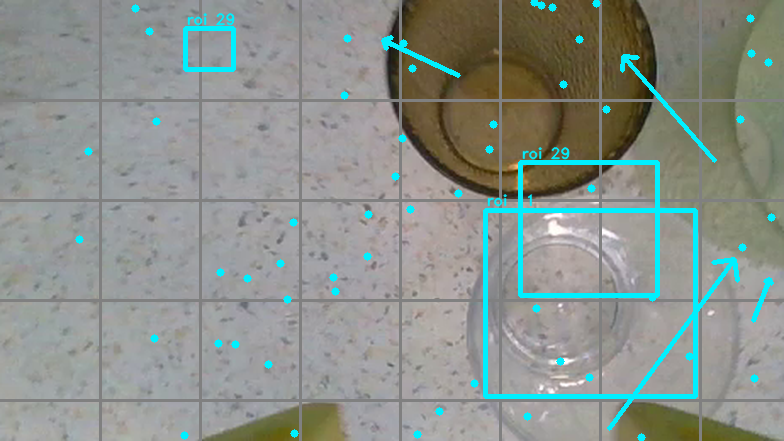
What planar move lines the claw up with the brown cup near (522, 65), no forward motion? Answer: Right 1.8 centimetres, then up 0.2 centimetres.
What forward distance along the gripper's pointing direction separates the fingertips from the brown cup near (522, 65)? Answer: Approx. 18.3 centimetres.
